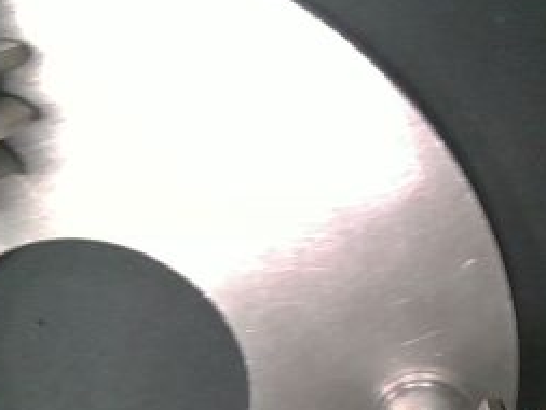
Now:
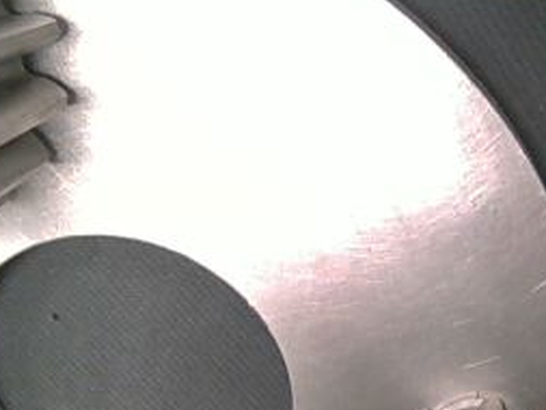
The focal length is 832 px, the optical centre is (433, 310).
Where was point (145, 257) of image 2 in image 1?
[114, 263]
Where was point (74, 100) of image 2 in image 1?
[38, 116]
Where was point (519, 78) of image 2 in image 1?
[448, 90]
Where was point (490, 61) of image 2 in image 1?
[422, 75]
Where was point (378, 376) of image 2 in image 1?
[333, 365]
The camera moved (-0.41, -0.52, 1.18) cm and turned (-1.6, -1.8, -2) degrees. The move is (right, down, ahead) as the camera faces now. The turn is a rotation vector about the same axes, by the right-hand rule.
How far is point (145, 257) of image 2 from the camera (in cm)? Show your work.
In image 1: (114, 263)
Lens distortion: small
Corrected for the turn = (114, 263) rotated by (1.6, 1.8, 2) degrees = (145, 230)
Disparity in y = 230 - 257 = -27 px
Pixels from centre = 230 - 310 = -80 px
Depth = (focal length · move down - pixels from centre · move ahead) / disparity = (832 · (-0.52) - (-80) · 1.18) / (-27) = (-432.64 - (-94.4)) / (-27) = -338.24 / (-27) = 12.5 cm
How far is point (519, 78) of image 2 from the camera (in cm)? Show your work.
In image 1: (448, 90)
Lens distortion: small
Corrected for the turn = (448, 90) rotated by (1.6, 1.8, 2) degrees = (483, 66)
Disparity in x = 483 - 519 = -36 px
Pixels from centre = 483 - 433 = 50 px
Depth = (focal length · move right - pixels from centre · move ahead) / disparity = (832 · (-0.41) - 50 · 1.18) / (-36) = (-341.12 - 59) / (-36) = -400.12 / (-36) = 11.1 cm
